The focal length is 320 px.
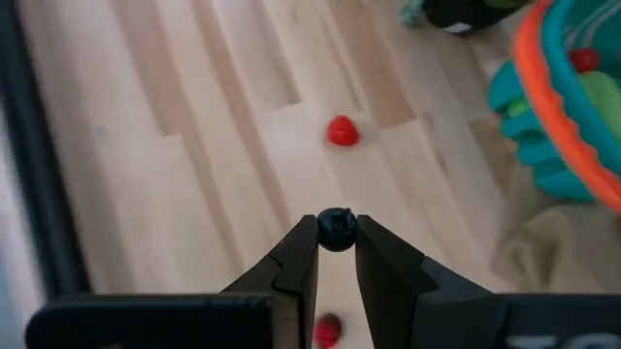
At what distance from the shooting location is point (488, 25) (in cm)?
26.7

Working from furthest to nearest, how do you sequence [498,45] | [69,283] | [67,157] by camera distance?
[498,45], [67,157], [69,283]

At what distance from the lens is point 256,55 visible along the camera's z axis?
0.875 feet

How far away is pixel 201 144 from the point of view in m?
0.243

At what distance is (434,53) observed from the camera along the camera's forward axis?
29.2 centimetres

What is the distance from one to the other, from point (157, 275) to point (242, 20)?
0.713 ft

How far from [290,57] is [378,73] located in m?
0.079

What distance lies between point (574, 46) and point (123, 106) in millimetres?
412

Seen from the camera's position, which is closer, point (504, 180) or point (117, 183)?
point (117, 183)

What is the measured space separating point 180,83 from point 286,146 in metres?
0.099

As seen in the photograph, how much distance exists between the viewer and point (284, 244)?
81mm

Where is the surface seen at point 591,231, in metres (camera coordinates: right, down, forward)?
(0.219, 0.042, 0.244)

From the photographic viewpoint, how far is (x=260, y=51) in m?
0.268

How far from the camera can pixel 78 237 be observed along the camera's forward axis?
0.213m

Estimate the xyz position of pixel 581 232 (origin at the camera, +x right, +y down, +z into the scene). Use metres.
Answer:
(0.211, 0.043, 0.244)

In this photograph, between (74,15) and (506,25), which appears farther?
(506,25)

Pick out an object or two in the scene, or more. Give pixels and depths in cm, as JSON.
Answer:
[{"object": "dark berry", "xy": [337, 230], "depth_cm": 10.2}]

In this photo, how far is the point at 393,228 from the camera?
24.9 cm
